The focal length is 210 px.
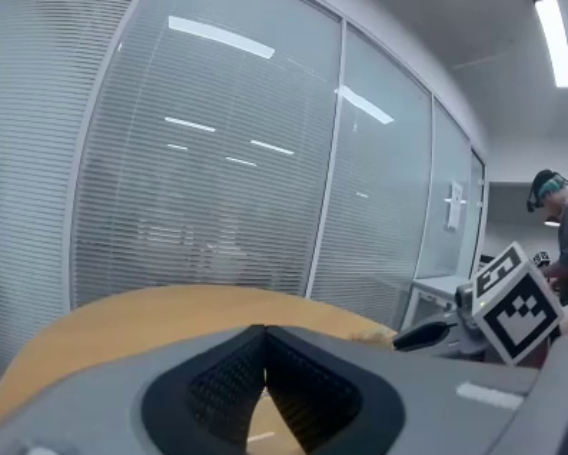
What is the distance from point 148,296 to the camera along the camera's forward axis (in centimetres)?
60.0

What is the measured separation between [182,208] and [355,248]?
972 mm

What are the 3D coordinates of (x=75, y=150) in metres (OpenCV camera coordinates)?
(-0.760, -0.279, 0.558)

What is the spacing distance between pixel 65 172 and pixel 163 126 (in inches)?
16.74

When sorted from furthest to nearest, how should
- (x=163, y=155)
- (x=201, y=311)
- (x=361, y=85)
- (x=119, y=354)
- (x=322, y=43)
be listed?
(x=361, y=85), (x=322, y=43), (x=163, y=155), (x=201, y=311), (x=119, y=354)

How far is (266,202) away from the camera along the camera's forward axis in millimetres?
968

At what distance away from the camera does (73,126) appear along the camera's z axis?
54.4 cm

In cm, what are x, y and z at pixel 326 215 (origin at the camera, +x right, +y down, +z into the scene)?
(22.6, -6.4, 112.9)

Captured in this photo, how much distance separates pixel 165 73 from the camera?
68.5cm

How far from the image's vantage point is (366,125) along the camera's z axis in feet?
3.96

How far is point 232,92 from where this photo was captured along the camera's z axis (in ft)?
2.71

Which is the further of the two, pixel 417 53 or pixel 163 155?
pixel 417 53

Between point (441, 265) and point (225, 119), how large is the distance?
7.587ft

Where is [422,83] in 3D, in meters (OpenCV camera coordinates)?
(1.224, -1.221, 1.498)

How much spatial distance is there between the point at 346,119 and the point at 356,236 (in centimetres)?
67.9

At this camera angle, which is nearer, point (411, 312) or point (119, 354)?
point (119, 354)

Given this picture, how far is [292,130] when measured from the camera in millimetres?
985

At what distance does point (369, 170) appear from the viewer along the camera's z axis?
49.40 inches

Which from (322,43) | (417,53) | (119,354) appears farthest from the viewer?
(417,53)

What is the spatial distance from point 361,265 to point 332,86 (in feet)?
3.49

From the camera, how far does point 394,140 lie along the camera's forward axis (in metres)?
1.35

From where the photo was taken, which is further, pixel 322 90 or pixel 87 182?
pixel 322 90

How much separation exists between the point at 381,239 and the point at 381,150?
0.57 m
